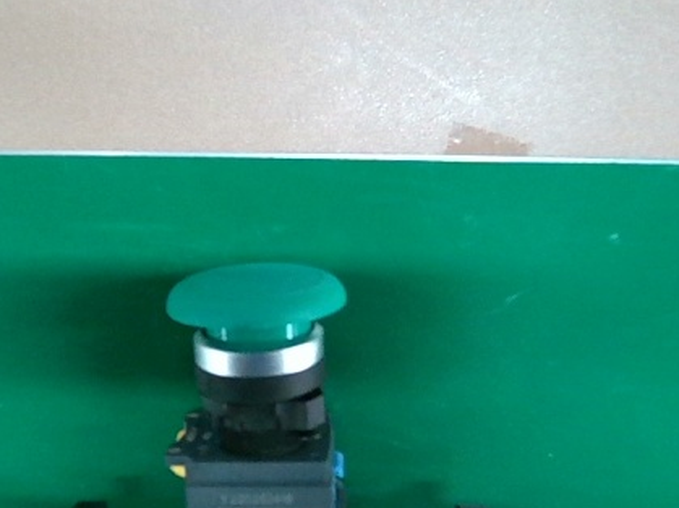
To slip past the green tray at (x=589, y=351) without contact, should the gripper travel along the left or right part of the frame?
Left.
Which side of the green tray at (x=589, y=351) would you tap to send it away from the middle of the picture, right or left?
Left.
